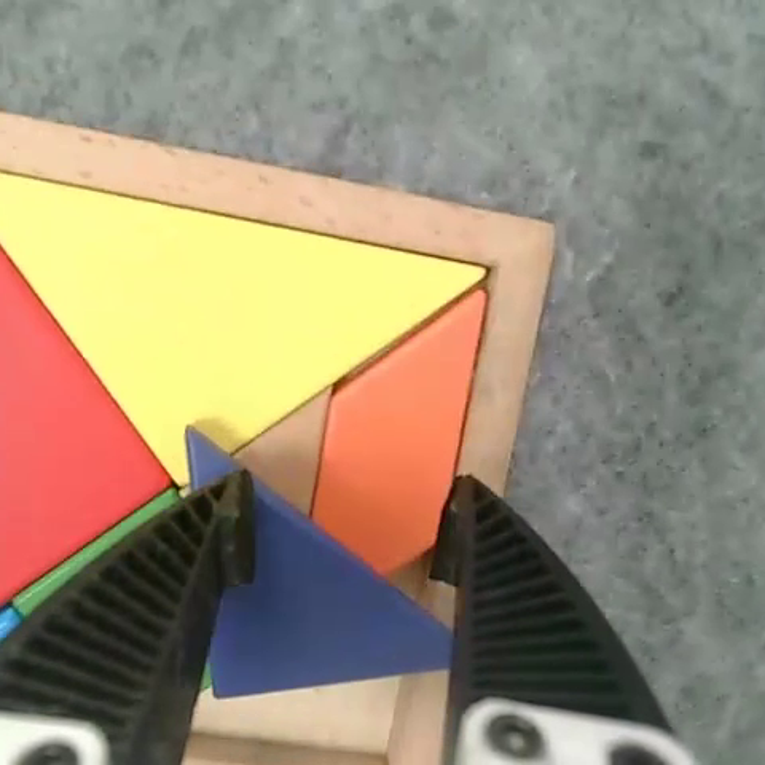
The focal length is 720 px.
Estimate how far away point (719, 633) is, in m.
0.157
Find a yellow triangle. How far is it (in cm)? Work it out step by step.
Position in the image: (211, 319)
Edge pixels: (167, 470), (217, 216)
Apparent size = √((217 − 167)² + (470 − 216)²) = 259 px
True size ≈ 4.8 cm
Depth = focal length × true size ÷ apparent size = 720 × 4.8 ÷ 259 = 13.3 cm
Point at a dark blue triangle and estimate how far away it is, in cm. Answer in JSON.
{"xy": [316, 620], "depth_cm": 12.7}
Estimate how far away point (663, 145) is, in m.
0.145
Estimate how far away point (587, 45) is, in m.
0.142
